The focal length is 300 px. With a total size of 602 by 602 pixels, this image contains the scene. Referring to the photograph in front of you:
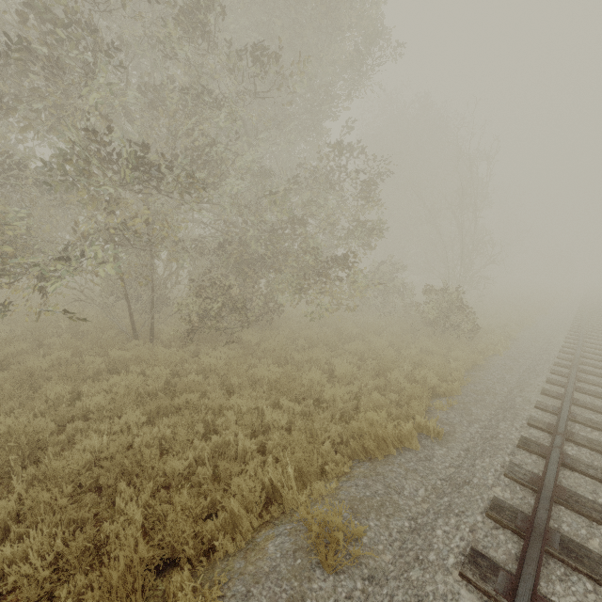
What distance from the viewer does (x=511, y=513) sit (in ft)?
12.0

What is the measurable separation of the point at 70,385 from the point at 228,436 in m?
3.66

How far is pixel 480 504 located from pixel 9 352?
10064 millimetres

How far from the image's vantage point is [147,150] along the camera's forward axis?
6.52 m

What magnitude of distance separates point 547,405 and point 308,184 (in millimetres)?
9310

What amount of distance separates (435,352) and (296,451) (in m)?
7.46

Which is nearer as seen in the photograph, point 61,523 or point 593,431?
point 61,523

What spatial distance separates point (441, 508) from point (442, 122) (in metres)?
31.9

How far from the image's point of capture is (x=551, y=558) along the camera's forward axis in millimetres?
3211

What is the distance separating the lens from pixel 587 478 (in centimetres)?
446

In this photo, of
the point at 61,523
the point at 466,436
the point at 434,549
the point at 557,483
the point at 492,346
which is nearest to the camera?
the point at 434,549

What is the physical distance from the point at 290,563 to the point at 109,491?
273 centimetres

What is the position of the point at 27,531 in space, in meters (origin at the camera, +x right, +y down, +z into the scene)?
(-3.16, 2.67, 3.49)

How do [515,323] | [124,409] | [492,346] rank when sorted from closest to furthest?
[124,409] → [492,346] → [515,323]

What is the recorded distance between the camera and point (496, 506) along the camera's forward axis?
374 cm

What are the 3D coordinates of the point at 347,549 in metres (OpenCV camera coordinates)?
(0.50, 2.69, 3.26)

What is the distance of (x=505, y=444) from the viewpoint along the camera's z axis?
16.8 ft

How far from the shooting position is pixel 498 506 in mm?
3748

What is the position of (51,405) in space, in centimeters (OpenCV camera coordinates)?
(-508, 213, 612)

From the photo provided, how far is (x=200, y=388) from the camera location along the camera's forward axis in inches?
255

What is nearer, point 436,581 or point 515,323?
point 436,581

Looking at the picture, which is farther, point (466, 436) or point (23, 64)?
point (23, 64)

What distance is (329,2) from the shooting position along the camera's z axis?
362 inches
